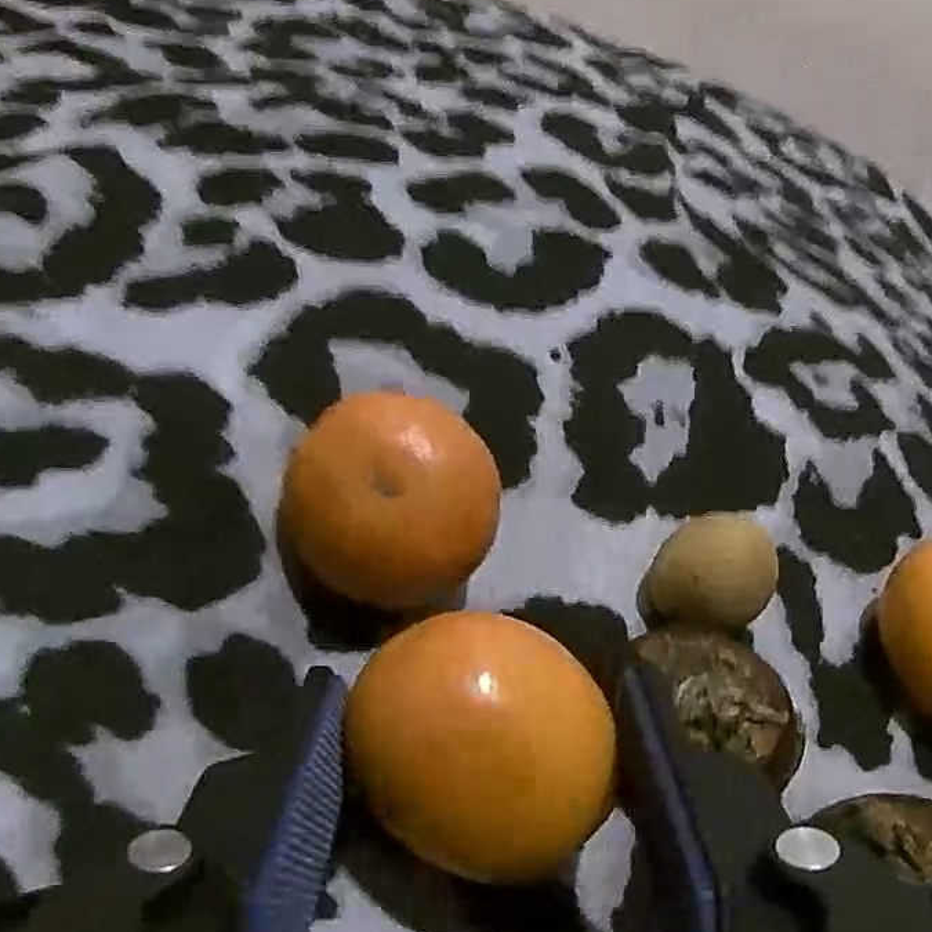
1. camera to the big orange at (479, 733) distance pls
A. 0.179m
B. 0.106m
B. 0.106m
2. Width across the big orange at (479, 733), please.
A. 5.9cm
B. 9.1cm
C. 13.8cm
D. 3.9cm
D. 3.9cm
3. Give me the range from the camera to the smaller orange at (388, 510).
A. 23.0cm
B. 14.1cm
B. 14.1cm
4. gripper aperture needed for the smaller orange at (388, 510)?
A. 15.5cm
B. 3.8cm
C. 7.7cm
B. 3.8cm
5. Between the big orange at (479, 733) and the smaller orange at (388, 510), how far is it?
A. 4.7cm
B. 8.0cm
A. 4.7cm
